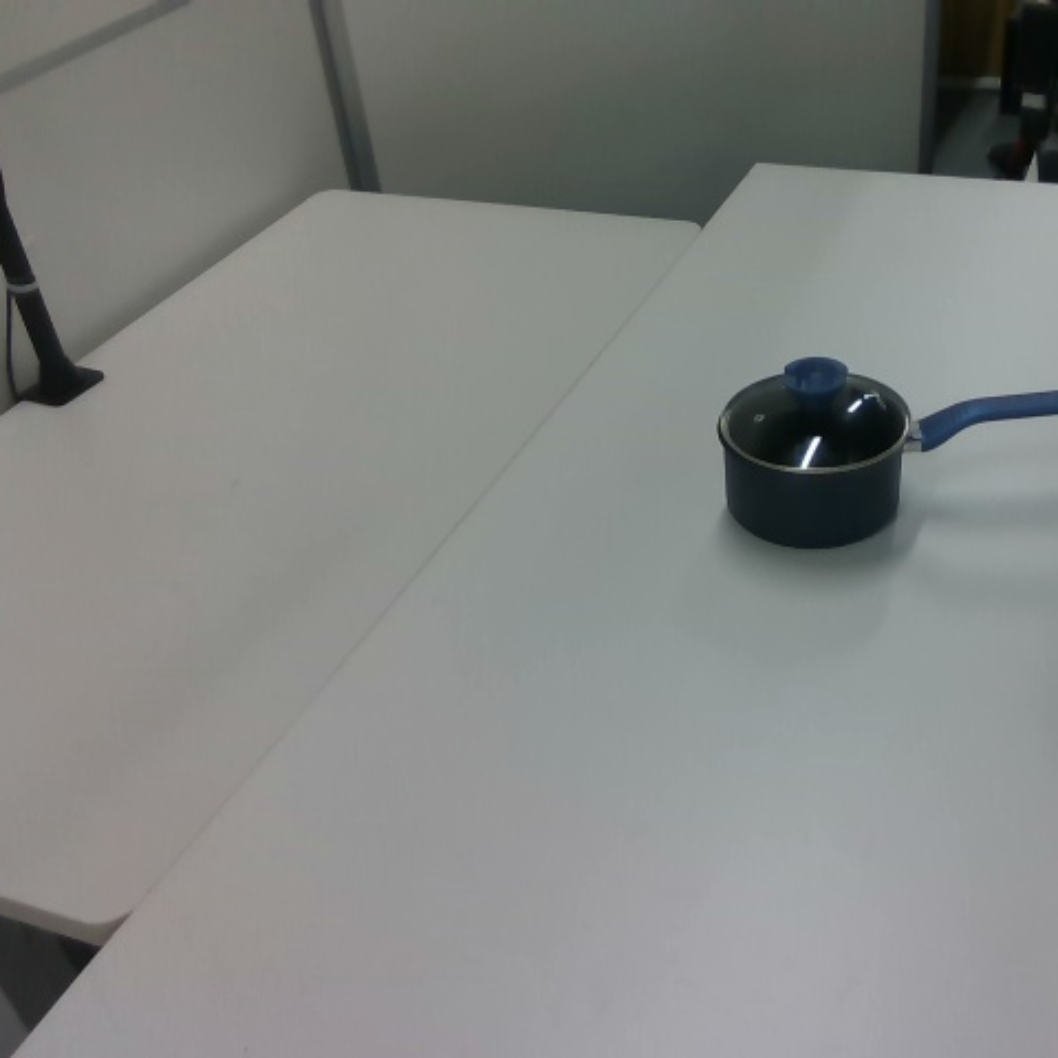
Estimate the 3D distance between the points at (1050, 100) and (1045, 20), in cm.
6.4
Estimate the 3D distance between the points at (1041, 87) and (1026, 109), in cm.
3.2
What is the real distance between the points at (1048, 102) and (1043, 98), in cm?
0.8
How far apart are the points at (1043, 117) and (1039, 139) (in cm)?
1.7
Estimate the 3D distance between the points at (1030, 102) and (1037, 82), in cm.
2.9
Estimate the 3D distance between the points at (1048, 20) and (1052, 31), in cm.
0.8
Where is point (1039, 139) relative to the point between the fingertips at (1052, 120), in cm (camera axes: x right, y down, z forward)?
-2.0, 2.6, -3.7
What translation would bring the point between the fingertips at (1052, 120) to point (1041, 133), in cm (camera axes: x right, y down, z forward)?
-2.0, 2.2, -4.1
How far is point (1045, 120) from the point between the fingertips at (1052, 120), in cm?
5.3
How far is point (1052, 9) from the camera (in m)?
0.951
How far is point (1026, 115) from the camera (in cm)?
100.9
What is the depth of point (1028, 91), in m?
0.996
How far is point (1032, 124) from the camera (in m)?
1.012
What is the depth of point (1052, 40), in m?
0.959
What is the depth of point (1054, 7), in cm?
95.0
